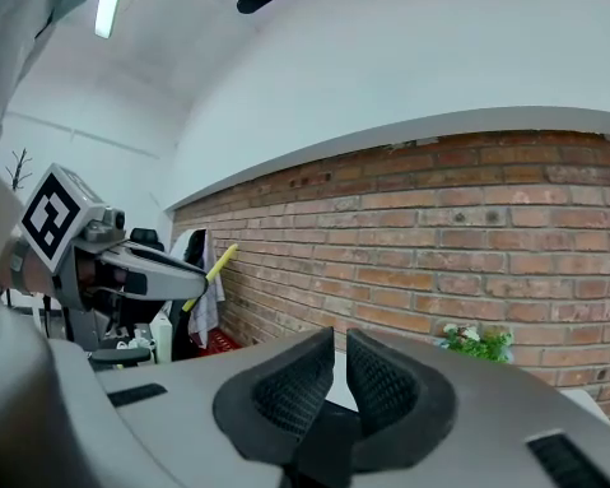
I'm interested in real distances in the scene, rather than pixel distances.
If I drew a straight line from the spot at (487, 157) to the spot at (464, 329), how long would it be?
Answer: 48.6 centimeters.
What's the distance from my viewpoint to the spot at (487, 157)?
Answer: 36.6 centimeters.
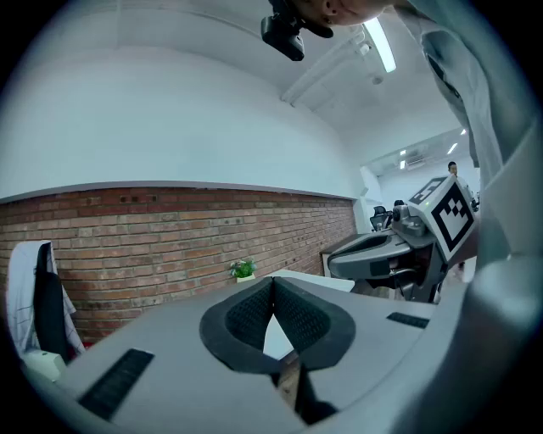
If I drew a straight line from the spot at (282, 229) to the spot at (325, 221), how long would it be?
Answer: 85.3 centimeters.
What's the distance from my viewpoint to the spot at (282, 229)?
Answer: 122.8 centimeters.
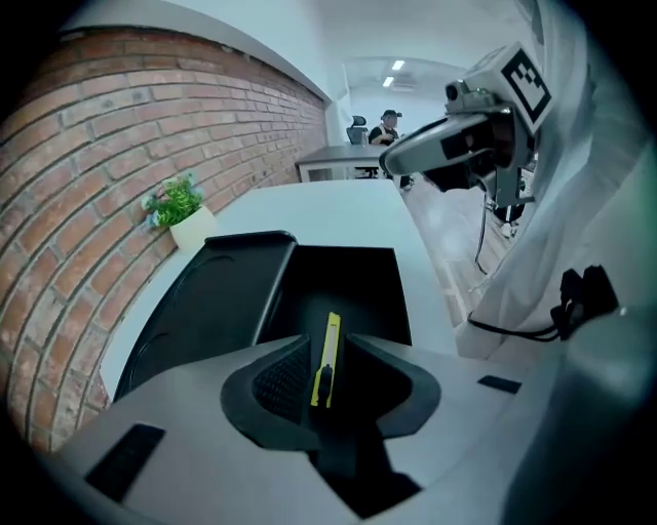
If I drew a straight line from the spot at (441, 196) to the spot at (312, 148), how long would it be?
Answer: 231.1 centimeters.
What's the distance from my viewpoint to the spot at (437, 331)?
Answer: 14.7 centimeters.
